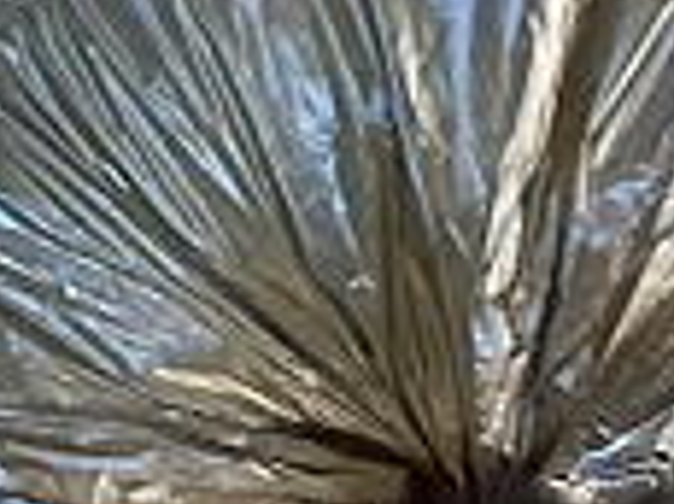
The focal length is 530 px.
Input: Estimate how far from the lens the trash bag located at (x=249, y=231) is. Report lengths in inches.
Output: 5.2 in, roughly.
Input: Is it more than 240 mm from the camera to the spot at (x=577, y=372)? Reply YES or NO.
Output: NO.
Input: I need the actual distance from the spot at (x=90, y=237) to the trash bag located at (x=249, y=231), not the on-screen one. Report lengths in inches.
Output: Roughly 1.6 in.
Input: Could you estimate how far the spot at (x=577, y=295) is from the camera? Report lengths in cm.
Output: Close to 12.5 cm.
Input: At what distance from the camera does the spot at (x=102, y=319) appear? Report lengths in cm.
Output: That's 13.8 cm.
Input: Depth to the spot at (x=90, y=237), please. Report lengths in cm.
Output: I'd say 13.8 cm.
